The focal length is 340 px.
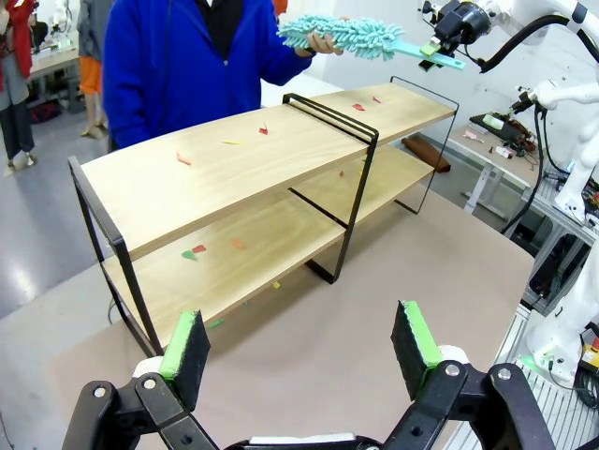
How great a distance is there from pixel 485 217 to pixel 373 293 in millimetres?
2339

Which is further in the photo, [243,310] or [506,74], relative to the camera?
[506,74]

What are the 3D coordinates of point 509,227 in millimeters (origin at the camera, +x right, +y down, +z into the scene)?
(1241, -15, 1738)

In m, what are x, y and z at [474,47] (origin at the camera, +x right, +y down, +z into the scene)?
(1.727, -1.791, 2.682)

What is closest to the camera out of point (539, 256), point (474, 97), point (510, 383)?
point (510, 383)

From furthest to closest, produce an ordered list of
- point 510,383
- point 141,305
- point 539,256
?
point 539,256 → point 141,305 → point 510,383

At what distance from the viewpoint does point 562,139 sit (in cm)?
245.5

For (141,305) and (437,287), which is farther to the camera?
(437,287)

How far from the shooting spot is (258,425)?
0.493 m

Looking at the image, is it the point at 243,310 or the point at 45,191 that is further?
the point at 45,191

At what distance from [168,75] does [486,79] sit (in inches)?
126.74

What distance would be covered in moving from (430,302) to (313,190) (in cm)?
37.2

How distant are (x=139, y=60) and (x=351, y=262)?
0.677 meters

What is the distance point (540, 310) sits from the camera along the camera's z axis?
173.0 centimetres

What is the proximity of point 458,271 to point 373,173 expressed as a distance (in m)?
0.341

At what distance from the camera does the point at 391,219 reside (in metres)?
0.951

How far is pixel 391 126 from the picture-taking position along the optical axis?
59.4 cm

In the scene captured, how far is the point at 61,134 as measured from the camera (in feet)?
8.806

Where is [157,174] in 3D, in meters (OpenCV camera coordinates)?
(-0.174, -0.068, 0.390)

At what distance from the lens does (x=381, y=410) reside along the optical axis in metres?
0.535

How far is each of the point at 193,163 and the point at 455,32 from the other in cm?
52.3

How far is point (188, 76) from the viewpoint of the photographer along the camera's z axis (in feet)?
2.262

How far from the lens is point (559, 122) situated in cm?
242.1
